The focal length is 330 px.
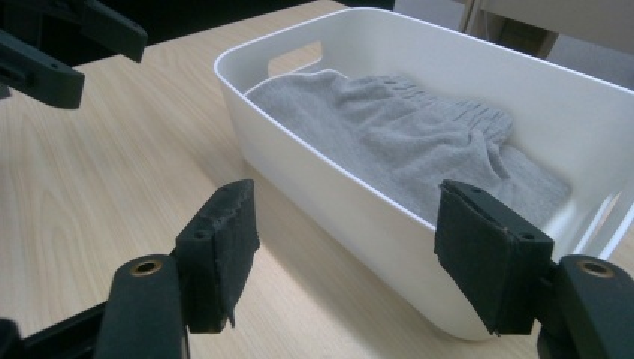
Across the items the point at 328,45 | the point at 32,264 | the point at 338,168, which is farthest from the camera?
the point at 328,45

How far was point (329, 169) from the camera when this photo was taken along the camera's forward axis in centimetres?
17.8

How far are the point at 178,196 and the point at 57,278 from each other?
100mm

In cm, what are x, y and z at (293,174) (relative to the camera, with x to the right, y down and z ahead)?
(-1.6, -0.4, 22.6)

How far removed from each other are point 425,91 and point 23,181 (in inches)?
15.32

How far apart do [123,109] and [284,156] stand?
0.264 metres

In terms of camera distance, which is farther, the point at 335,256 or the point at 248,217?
the point at 335,256

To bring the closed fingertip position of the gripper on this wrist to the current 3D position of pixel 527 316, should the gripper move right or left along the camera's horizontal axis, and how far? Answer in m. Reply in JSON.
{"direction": "right", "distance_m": 0.037}

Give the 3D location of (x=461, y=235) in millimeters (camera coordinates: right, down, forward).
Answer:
(38, 15, 85)

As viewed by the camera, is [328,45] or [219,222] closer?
[219,222]

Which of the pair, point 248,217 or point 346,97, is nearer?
point 248,217

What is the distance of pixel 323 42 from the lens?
1.088 ft

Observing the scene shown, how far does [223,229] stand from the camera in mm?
71

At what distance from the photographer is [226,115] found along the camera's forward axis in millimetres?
365

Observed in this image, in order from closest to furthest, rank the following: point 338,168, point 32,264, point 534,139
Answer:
point 338,168 < point 32,264 < point 534,139

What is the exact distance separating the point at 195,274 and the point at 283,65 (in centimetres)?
42.2

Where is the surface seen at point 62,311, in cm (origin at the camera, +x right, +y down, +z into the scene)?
(-16.8, 8.7, 21.3)

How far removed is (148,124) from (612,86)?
41.2 cm

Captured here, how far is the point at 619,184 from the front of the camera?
21.2 cm

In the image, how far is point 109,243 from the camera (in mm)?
249

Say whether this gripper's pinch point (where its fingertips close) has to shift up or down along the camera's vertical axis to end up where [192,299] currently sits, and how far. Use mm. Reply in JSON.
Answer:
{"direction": "down", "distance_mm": 19}

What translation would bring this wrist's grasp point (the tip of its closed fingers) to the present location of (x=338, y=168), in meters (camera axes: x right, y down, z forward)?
(0.003, -0.012, 0.058)

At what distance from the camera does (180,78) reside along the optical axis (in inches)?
16.63

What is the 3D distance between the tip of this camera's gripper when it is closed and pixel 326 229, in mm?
136

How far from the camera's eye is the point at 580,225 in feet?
0.763

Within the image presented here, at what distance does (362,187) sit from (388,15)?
24.4 centimetres

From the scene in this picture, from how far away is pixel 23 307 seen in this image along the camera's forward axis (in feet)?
0.705
